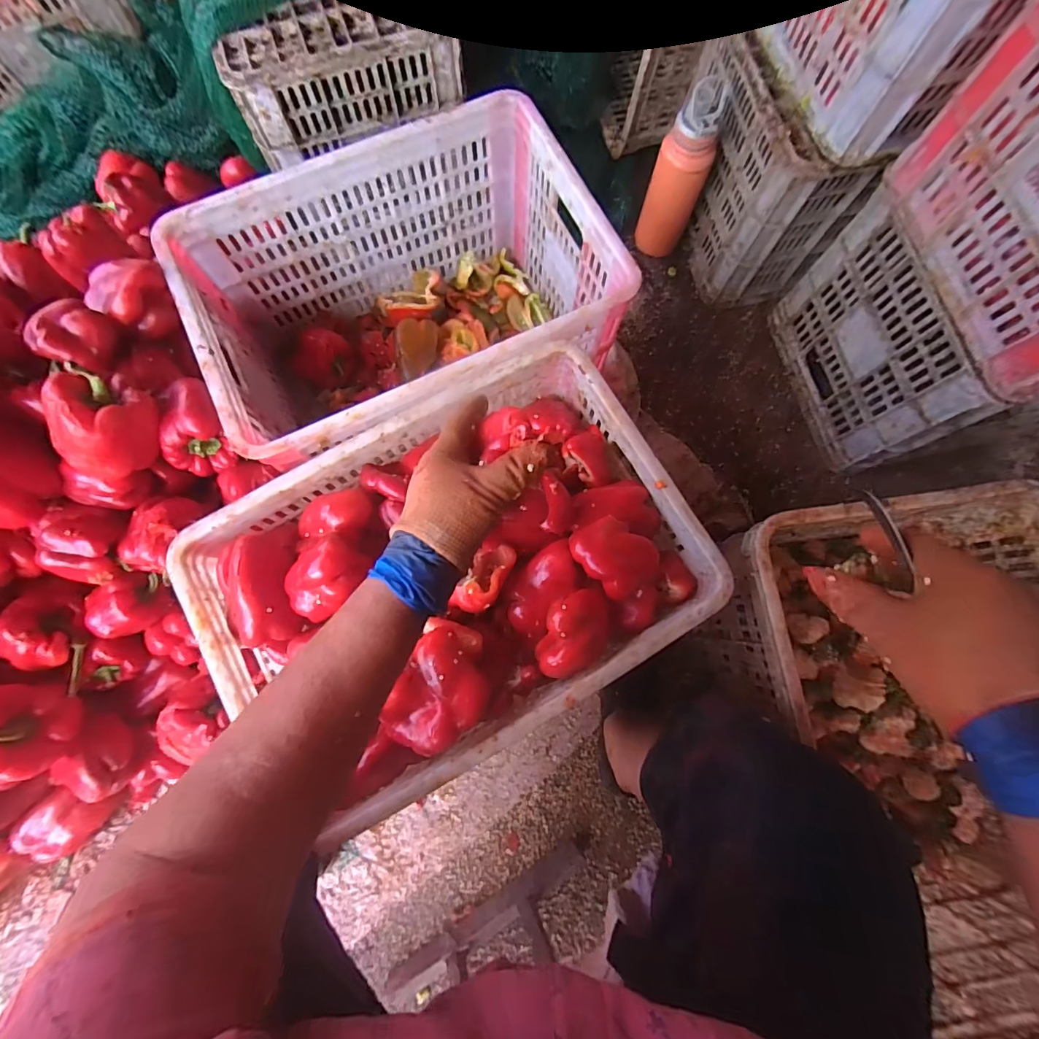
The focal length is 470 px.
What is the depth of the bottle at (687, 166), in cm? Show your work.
Endpoints: (713, 74), (652, 257)
Real size ≈ 32.1 cm
Apparent size = √((713 − 652)² + (257 − 74)²) = 193 px
Distance = focal length × real size ÷ apparent size = 470 × 32.1 ÷ 193 = 78.2 cm
